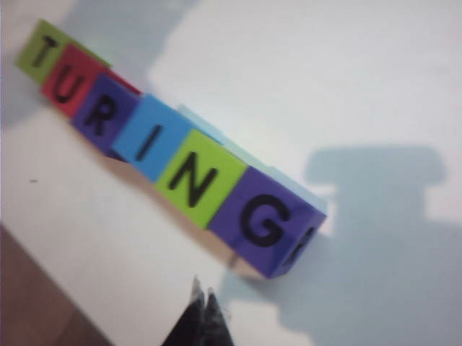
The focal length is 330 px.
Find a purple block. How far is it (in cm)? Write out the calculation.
Location: (268, 225)
Edges: (242, 257), (288, 190)
Size in pixels = √((288 - 242)² + (257 - 190)²) = 81 px
True size ≈ 4.9 cm
Distance from the camera = focal length × true size / size in pixels = 330 × 4.9 / 81 = 20.0 cm
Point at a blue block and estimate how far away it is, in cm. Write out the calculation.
Location: (149, 140)
Edges: (132, 164), (171, 108)
Size in pixels = √((171 - 132)² + (164 - 108)²) = 68 px
True size ≈ 4.9 cm
Distance from the camera = focal length × true size / size in pixels = 330 × 4.9 / 68 = 23.8 cm
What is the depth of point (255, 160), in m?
0.26
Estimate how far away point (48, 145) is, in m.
0.35
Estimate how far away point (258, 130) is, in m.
0.26
